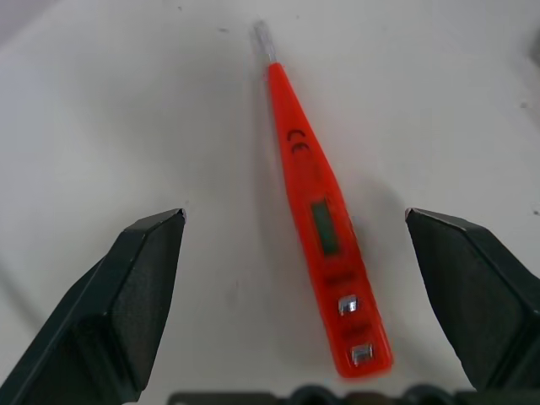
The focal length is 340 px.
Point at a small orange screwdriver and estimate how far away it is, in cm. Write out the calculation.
Position in the image: (325, 223)
Edges: (259, 21), (368, 373)
Size in the image = √((368 - 259)² + (373 - 21)²) = 368 px
Physical size ≈ 12.0 cm
Distance = focal length × physical size / size in the image = 340 × 12.0 / 368 = 11.1 cm
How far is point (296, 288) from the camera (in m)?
0.10
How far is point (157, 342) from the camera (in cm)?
7.7
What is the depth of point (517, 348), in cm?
6.1
